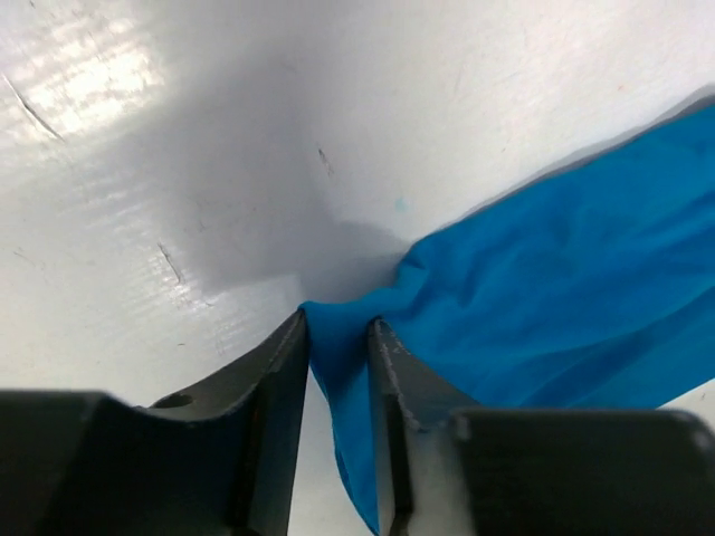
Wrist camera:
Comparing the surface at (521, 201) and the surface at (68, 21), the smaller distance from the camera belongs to the surface at (68, 21).
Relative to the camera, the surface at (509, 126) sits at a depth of 0.170 meters.
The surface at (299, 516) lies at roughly 0.237 meters from the camera.
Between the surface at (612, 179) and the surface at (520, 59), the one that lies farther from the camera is the surface at (612, 179).
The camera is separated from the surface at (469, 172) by 0.174 meters.
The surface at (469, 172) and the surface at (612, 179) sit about 0.067 meters from each other.
